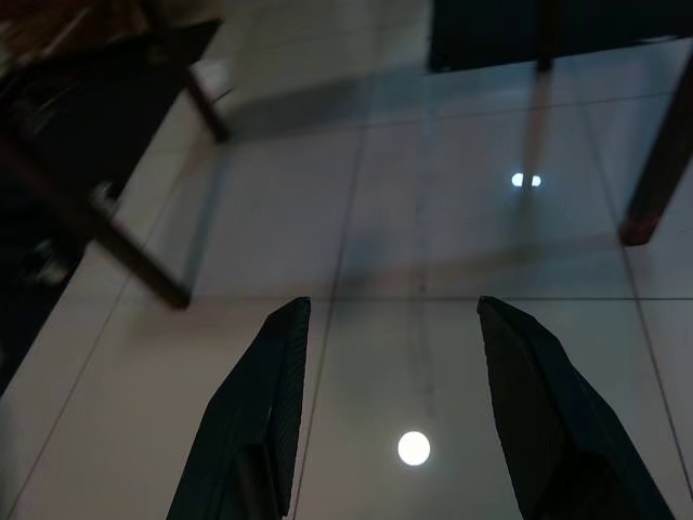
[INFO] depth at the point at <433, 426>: 0.668 m
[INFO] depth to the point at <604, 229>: 0.801 m
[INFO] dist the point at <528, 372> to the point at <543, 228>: 0.835 m
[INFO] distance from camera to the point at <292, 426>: 0.085 m
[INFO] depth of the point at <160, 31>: 1.056 m
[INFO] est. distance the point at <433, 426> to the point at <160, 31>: 1.064 m
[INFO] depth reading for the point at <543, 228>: 0.840 m
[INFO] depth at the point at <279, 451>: 0.073 m
